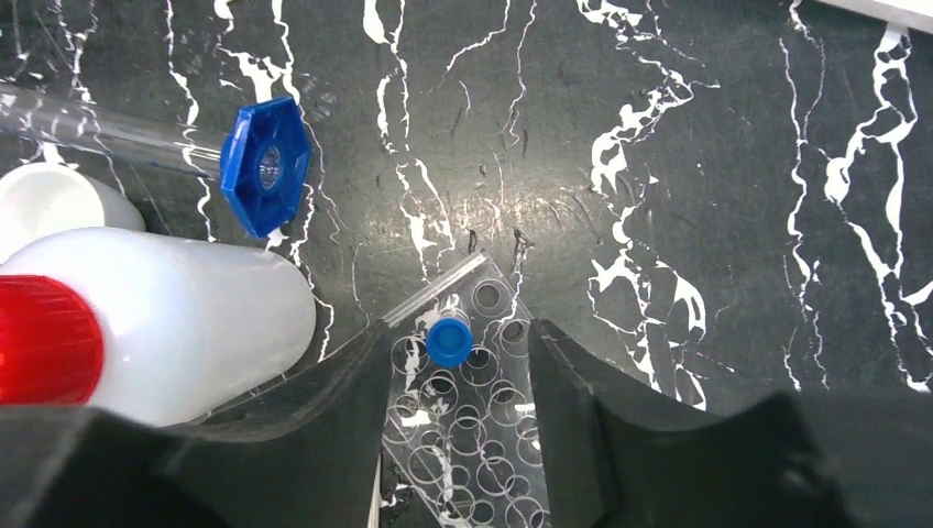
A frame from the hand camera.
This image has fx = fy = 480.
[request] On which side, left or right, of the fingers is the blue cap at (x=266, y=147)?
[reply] left
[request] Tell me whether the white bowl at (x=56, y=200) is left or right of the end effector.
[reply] left
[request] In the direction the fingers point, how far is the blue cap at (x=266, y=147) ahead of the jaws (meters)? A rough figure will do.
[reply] 0.07 meters
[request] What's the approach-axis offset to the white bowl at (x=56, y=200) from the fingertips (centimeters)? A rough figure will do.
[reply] 6 centimeters
